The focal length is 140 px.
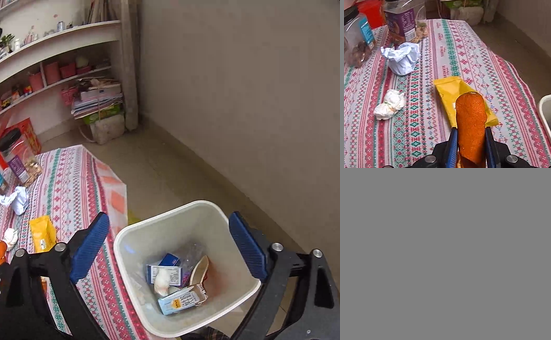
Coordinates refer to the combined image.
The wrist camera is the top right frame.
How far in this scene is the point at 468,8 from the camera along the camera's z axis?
84.6 centimetres

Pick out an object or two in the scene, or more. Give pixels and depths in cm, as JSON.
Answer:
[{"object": "orange peel", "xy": [470, 120], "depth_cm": 11.0}]

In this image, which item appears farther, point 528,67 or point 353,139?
point 528,67

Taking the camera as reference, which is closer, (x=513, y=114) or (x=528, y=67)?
(x=513, y=114)

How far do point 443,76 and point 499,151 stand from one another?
0.249m

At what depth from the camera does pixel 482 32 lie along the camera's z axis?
0.920 meters

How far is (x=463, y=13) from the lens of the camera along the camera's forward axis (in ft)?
2.772

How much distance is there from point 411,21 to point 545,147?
41.6cm

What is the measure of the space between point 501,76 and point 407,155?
0.258m

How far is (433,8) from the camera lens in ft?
3.739

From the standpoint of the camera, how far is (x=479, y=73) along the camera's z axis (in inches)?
12.53

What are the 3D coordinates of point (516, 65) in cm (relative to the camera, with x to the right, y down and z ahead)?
(37.1, -10.9, 71.2)

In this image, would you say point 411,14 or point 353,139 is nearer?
point 353,139

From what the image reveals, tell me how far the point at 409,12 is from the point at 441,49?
131 millimetres

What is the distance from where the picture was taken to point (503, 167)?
0.066 meters

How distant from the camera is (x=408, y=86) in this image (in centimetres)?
30.8

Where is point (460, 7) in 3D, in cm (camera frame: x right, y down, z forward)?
(6.6, -49.3, 83.5)

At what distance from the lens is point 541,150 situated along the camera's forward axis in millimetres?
195
